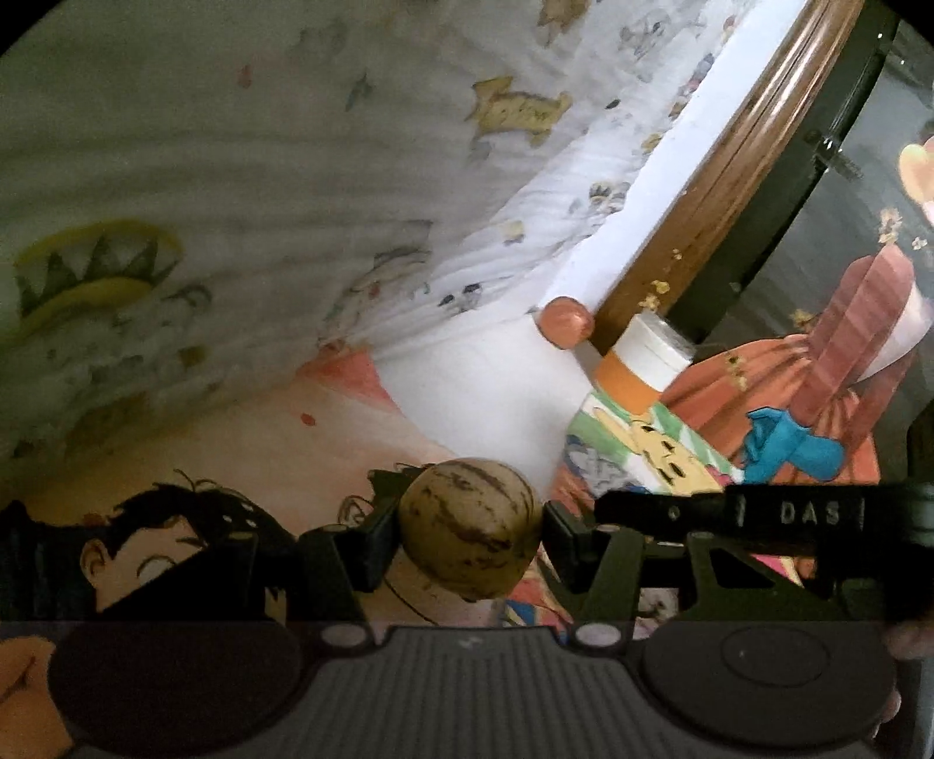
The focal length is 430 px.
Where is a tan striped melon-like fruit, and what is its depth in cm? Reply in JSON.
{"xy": [468, 515], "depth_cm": 13.0}
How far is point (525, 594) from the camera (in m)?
0.180
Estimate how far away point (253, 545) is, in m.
0.087
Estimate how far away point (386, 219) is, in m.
0.122
